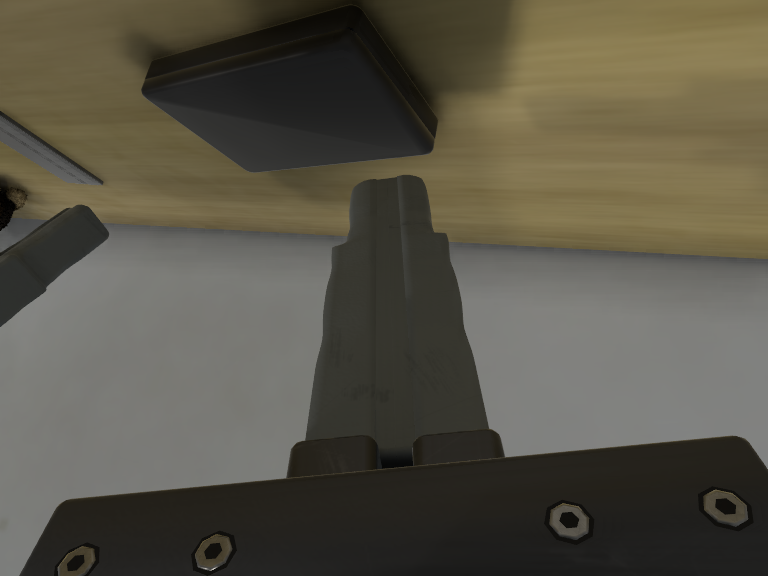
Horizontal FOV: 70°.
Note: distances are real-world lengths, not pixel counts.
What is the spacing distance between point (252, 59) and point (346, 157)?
6.6cm

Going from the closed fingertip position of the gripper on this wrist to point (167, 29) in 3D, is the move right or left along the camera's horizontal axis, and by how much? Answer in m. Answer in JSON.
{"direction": "left", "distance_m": 0.088}

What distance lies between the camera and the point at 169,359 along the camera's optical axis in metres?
0.43

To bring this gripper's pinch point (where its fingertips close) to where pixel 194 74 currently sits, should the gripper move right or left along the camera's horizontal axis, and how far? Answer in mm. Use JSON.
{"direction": "left", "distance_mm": 77}

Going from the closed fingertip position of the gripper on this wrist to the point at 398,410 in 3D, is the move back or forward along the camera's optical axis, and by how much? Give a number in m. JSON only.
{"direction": "back", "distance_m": 0.081}

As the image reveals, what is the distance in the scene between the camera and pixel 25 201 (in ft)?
1.51

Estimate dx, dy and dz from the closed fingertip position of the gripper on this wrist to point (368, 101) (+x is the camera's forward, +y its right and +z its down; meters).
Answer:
(0.043, -0.008, -0.045)

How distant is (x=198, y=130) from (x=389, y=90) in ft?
0.34

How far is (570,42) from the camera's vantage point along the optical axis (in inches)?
7.29

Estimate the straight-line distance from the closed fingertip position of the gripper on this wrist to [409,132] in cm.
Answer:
7.0

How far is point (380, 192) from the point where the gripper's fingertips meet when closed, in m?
0.01

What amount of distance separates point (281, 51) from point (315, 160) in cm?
7.3

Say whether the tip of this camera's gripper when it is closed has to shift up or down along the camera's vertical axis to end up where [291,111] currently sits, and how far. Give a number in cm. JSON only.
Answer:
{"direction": "up", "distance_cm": 4.7}

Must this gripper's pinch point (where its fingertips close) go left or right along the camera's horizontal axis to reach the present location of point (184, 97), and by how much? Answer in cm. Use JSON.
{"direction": "left", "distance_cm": 8.6}

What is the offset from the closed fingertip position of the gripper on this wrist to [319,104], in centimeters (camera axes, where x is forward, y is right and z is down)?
(5.1, -2.8, -4.7)

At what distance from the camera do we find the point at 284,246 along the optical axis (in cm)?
43.1

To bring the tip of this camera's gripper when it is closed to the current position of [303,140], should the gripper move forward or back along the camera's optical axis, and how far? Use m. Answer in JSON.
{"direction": "forward", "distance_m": 0.081}

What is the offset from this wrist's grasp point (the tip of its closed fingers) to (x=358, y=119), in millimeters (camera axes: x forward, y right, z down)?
(56, -12, -43)

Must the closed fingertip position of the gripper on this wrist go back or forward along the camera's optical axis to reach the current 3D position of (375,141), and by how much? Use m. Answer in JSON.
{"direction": "forward", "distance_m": 0.070}

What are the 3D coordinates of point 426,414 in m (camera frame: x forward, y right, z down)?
(0.083, 0.006, 0.019)
